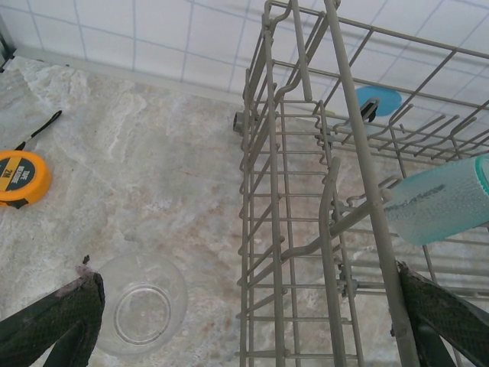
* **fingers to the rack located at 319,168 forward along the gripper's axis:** 0.310 m
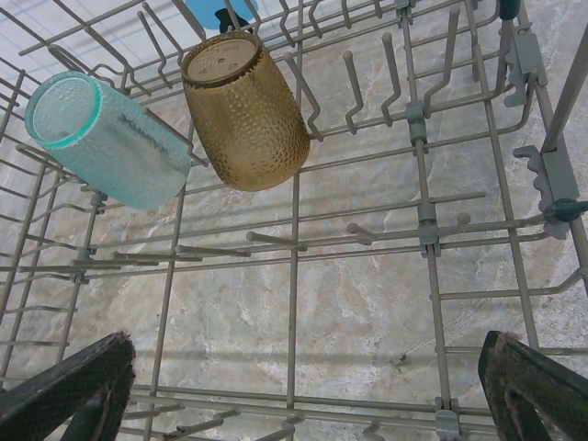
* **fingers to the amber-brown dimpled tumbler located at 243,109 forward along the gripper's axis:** 0.139 m
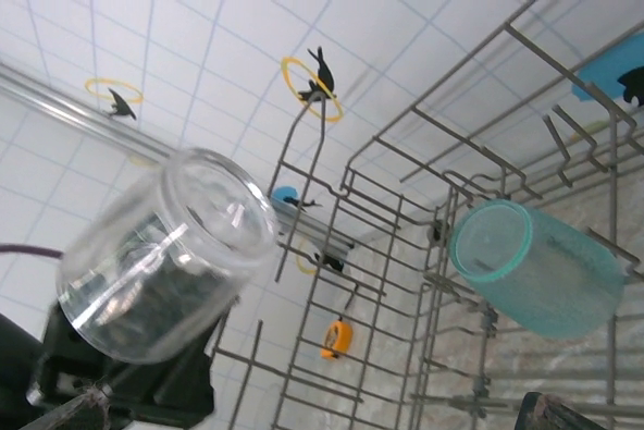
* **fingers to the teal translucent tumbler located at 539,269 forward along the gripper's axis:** 0.149 m
